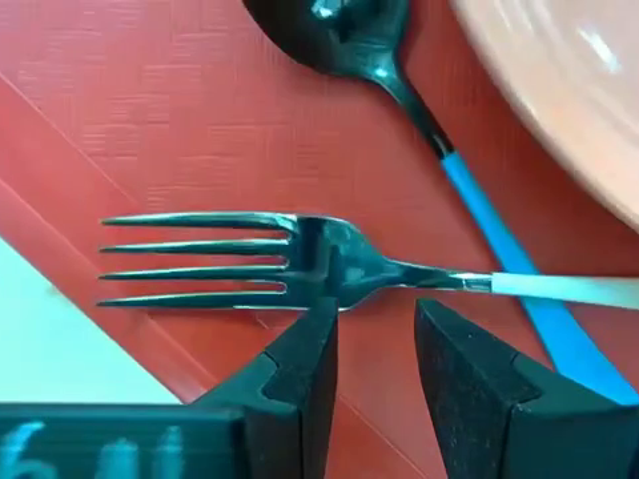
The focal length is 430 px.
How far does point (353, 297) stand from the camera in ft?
0.390

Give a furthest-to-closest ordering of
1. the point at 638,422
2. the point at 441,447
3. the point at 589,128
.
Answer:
the point at 589,128
the point at 441,447
the point at 638,422

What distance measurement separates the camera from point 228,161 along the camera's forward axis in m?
0.122

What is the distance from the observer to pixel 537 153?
11.8 centimetres

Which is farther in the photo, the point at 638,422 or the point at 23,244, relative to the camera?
the point at 23,244

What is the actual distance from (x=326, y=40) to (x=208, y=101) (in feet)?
0.119

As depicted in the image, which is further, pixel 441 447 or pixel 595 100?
pixel 595 100

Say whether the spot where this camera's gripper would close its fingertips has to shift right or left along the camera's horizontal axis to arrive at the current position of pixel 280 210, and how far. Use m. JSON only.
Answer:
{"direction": "left", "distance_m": 0.027}

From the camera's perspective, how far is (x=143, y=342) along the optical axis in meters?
0.125

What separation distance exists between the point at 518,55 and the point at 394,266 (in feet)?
0.210

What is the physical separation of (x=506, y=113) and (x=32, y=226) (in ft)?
0.447

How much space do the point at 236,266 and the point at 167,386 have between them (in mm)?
40

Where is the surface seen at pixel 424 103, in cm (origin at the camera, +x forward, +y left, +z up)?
(11.6, -2.9, 3.7)

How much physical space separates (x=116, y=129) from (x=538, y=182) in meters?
0.119

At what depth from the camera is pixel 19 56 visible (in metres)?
0.121

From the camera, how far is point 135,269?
0.406 feet

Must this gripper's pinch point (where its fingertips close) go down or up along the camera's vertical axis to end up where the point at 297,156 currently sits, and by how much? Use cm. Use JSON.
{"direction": "up", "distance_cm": 4.3}

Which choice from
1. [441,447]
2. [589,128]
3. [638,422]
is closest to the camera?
[638,422]

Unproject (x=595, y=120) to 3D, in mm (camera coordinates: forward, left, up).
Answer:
(112, -75, 32)

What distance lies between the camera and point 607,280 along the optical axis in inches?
4.61

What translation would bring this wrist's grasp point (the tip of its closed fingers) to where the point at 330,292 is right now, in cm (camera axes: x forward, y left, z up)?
(1.0, 1.3, 0.6)

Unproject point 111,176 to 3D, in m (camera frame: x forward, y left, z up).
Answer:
(0.123, 0.058, 0.018)

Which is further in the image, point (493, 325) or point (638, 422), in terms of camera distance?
point (493, 325)

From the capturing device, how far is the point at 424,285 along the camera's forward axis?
11.9cm

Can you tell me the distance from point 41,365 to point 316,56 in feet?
0.382

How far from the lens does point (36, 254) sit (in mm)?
125

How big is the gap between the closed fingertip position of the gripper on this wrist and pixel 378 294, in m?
0.015
